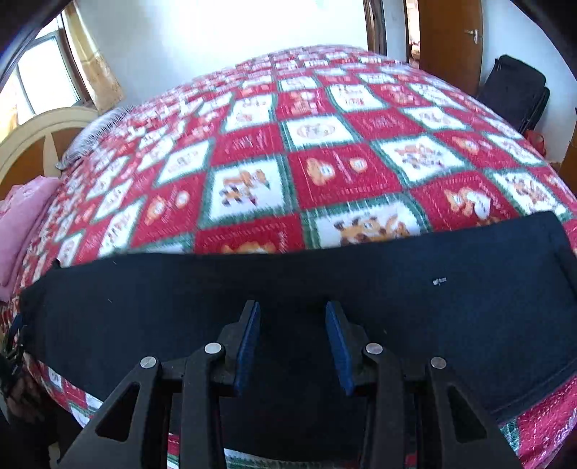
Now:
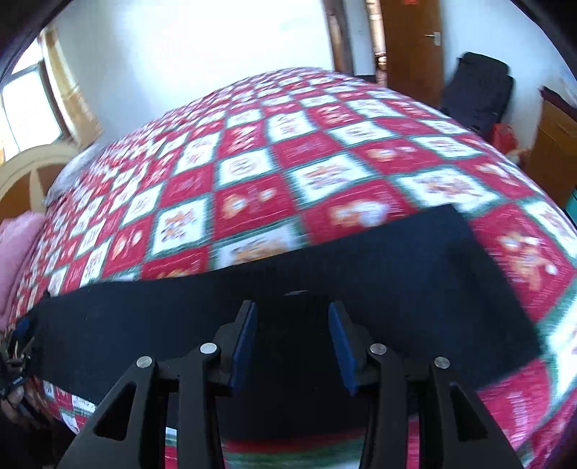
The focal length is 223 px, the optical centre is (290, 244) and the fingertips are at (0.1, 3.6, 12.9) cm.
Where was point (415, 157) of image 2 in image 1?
[495, 154]
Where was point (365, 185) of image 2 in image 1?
[464, 174]
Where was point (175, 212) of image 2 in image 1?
[235, 172]
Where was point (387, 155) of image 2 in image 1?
[471, 147]
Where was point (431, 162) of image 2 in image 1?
[509, 163]
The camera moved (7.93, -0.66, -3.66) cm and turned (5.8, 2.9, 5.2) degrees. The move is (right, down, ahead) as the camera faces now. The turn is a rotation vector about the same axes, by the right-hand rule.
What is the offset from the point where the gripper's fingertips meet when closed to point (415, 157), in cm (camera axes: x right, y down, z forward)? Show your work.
Match in image 1: (495, 154)
Lens distortion: too large to triangulate
Depth ≈ 23.2 cm
Right of the camera ≈ 15.8 cm
Down from the camera ≈ -11.0 cm
From the fingertips = (right, down, depth) - fingertips = (15.8, -11.0, 23.2) - (0.1, 3.6, 12.9) = (15.7, -14.6, 10.3) cm
Between the fingers? no
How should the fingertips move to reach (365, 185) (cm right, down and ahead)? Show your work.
Match in image 1: (464, 174)
Lens distortion: too large to triangulate
Depth ≈ 21.9 cm
Right of the camera ≈ 7.9 cm
Down from the camera ≈ -6.3 cm
From the fingertips = (right, down, depth) - fingertips = (7.9, -6.3, 21.9) - (0.1, 3.6, 12.9) = (7.8, -9.9, 9.0) cm
Between the fingers? no
